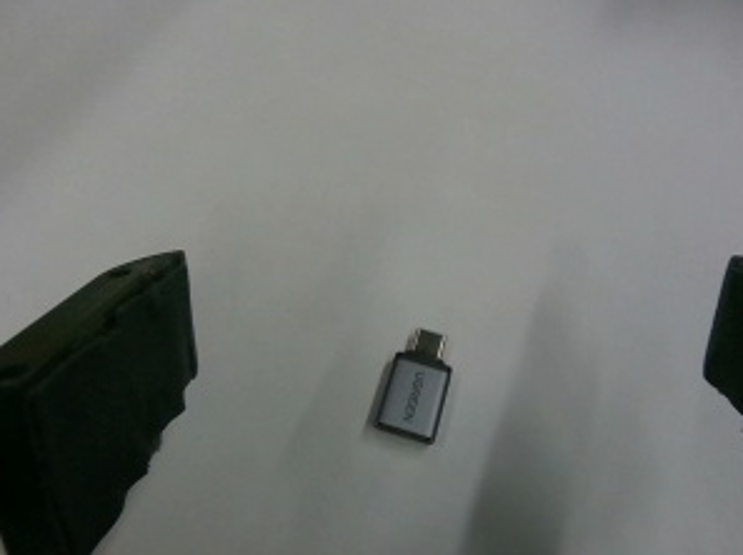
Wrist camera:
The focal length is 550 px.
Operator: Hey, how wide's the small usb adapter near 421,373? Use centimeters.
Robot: Around 1.4 cm, I'd say.
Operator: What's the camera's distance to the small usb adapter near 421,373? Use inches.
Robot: It's about 5.2 in away.
